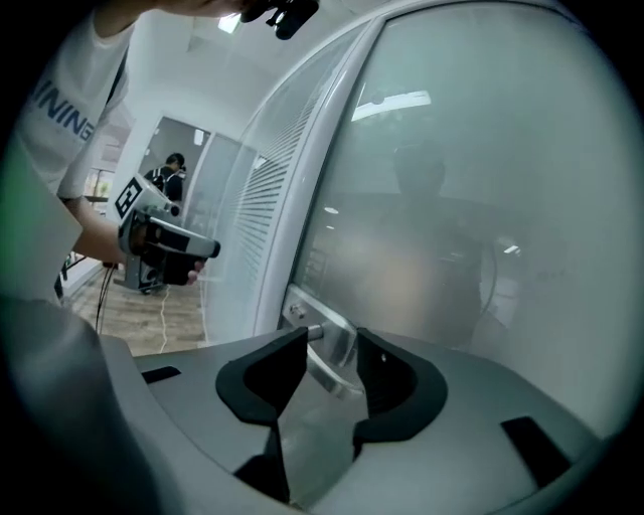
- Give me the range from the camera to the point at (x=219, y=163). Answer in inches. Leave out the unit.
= 47.6
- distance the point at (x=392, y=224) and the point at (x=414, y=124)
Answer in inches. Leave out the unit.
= 7.0
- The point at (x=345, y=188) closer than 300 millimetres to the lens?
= Yes.
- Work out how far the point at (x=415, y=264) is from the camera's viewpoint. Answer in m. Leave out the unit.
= 0.162
